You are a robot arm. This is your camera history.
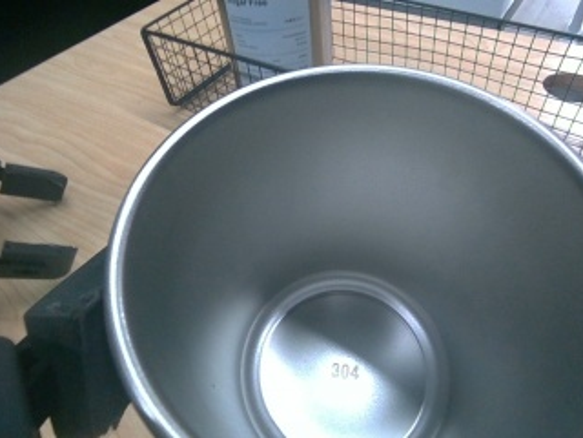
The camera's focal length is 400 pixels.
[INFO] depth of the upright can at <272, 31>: 28.4 centimetres
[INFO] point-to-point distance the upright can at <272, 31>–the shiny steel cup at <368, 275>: 22.9 centimetres
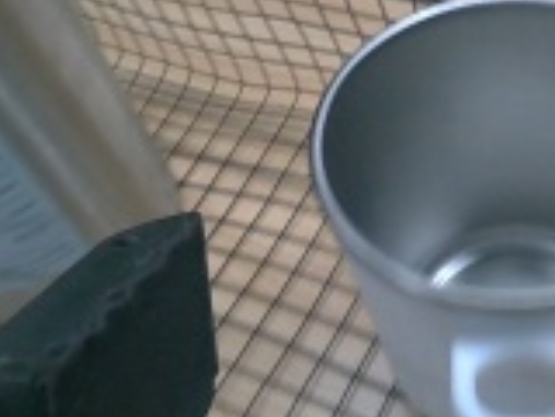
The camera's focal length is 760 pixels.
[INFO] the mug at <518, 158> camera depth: 22.1 centimetres
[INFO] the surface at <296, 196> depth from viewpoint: 29.3 centimetres
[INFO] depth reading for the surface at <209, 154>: 31.8 centimetres
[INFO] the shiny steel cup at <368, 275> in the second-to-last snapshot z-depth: 11.6 centimetres
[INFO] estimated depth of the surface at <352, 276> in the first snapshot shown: 11.8 centimetres
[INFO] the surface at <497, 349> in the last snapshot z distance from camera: 14.3 centimetres
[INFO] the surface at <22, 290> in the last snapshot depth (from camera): 26.1 centimetres
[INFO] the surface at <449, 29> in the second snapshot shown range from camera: 18.6 centimetres
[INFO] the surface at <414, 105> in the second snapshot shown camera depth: 20.2 centimetres
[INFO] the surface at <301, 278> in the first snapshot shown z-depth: 11.7 centimetres
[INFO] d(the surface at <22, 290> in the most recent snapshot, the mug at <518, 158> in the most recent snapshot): 16.1 centimetres
